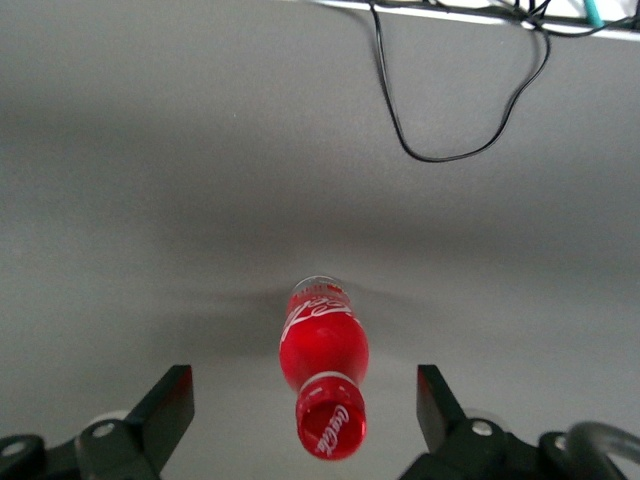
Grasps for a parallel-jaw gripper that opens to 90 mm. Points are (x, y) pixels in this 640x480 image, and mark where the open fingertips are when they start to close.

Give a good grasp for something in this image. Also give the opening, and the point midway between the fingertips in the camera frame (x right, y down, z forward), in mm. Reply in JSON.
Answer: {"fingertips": [[272, 397], [381, 381]], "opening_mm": 48, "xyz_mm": [1, 65, 168]}

